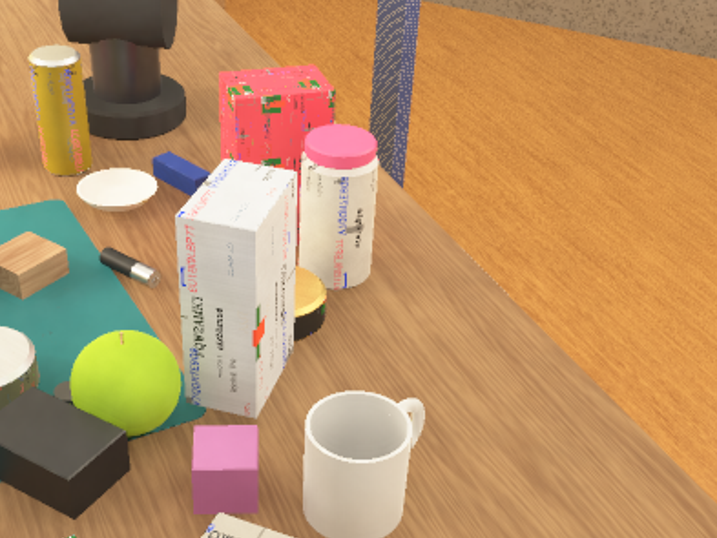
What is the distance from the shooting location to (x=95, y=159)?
1.16m

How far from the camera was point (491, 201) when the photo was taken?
9.044 feet

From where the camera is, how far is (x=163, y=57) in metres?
1.42

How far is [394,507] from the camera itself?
69.4cm

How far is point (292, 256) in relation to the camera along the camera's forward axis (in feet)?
2.67

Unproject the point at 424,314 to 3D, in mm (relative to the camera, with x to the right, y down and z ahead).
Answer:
(61, 43, 934)

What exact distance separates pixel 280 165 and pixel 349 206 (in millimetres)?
101

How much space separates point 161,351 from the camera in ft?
2.48

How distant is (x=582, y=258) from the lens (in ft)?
8.32

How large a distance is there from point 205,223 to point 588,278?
1.87 metres

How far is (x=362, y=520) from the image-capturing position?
68.3 cm

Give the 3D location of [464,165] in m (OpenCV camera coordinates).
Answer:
(0.307, -0.300, 2.932)

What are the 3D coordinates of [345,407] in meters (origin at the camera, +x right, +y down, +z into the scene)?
(-0.009, 0.100, 0.717)

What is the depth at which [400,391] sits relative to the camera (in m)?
0.84
